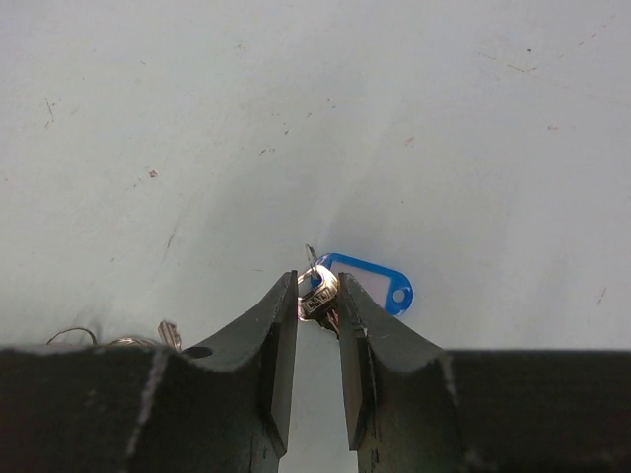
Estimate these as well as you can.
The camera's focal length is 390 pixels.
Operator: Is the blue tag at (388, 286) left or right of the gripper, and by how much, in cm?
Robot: 3.4 to the right
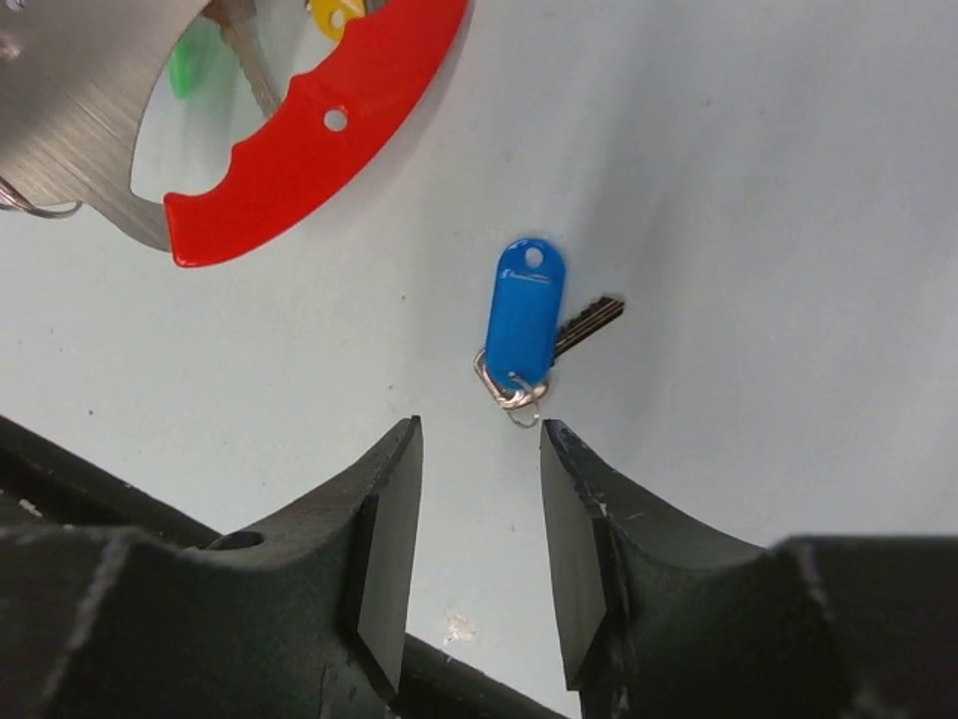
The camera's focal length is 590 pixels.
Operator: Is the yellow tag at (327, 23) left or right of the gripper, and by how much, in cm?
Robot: 4.9 to the left
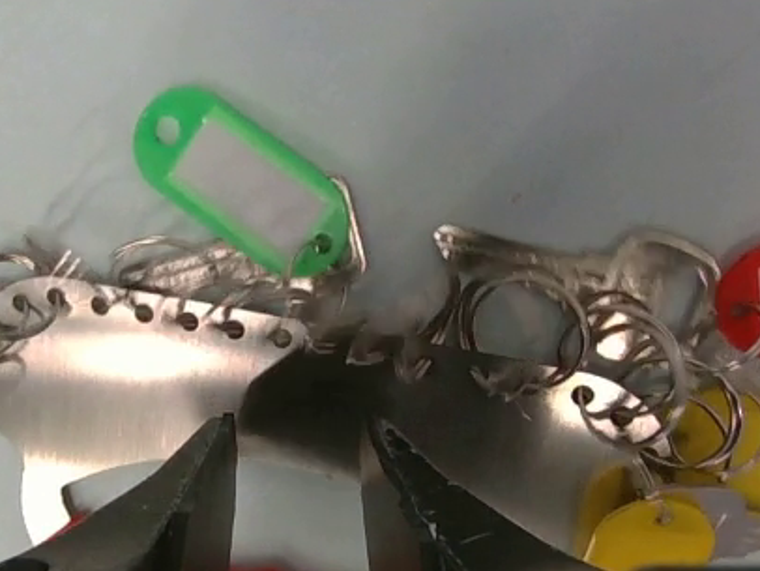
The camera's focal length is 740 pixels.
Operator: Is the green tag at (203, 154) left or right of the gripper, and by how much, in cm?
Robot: 1.9 to the left
